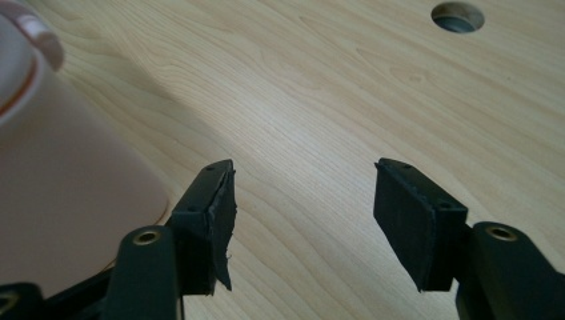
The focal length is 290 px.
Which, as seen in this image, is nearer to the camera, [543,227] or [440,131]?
[543,227]

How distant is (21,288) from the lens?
5.7cm

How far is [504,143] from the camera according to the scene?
0.217 metres

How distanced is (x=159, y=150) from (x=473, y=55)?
29.0 centimetres

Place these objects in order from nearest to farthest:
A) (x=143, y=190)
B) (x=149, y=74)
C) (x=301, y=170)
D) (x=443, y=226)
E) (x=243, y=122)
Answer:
(x=443, y=226) → (x=143, y=190) → (x=301, y=170) → (x=243, y=122) → (x=149, y=74)

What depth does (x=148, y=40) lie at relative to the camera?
12.18 inches

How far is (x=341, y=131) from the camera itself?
9.20 inches

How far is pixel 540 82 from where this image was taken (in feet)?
0.793

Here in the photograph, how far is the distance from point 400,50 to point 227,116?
17.4 cm

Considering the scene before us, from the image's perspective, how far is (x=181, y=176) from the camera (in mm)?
226

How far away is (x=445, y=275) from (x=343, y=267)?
4.66 inches

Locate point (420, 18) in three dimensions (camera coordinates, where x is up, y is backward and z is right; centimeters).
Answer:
(14.3, -29.1, 14.0)

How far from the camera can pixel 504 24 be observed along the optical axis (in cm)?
27.7

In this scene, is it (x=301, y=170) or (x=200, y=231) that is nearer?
(x=200, y=231)

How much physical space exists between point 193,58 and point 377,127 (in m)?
0.191

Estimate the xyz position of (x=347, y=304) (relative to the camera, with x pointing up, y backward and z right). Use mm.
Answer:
(-87, -174, 39)

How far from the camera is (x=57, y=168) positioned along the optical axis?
128mm
